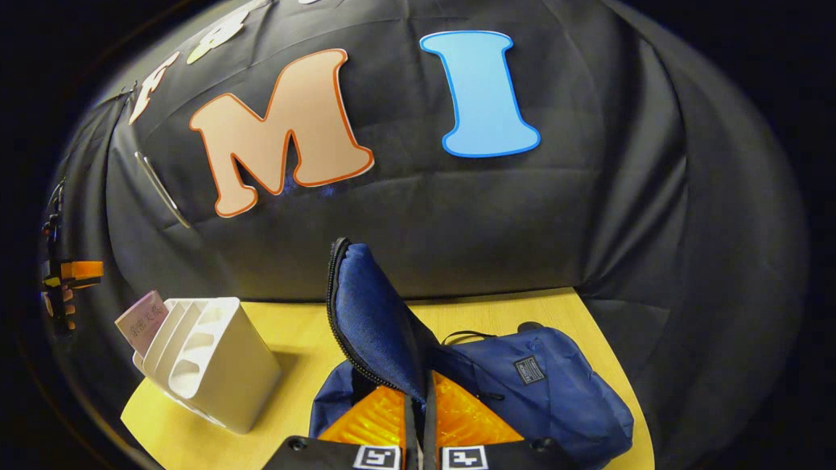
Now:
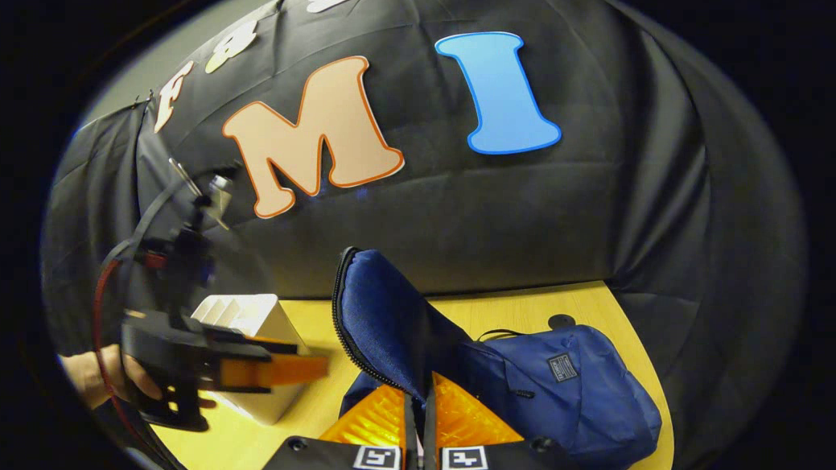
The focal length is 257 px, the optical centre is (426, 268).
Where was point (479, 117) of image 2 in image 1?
[456, 118]
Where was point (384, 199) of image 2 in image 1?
[350, 201]
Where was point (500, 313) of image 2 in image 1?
[468, 317]
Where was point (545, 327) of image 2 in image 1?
[512, 331]
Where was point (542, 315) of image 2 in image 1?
[511, 320]
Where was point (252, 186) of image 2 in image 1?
[214, 182]
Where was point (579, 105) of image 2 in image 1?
[562, 111]
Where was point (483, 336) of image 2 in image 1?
[447, 338]
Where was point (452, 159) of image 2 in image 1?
[424, 161]
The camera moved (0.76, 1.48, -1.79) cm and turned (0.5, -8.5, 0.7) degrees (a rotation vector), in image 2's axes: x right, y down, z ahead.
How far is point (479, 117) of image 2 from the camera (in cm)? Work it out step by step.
Same point in image 1: (456, 118)
Lens distortion: too large to triangulate
Estimated depth ≈ 34.2 cm
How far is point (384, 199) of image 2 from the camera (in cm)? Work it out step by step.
Same point in image 1: (350, 201)
Lens distortion: too large to triangulate
Estimated depth ≈ 45.9 cm
